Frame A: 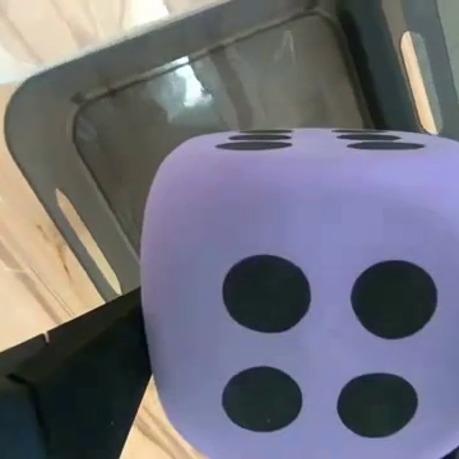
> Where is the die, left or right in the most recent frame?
right
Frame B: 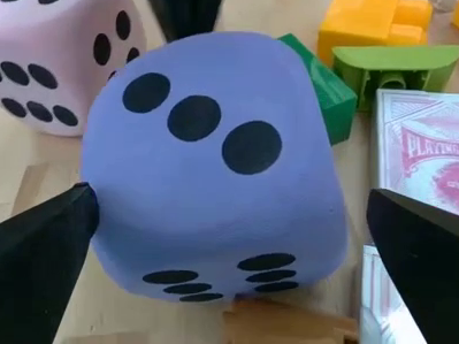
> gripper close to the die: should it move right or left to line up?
left
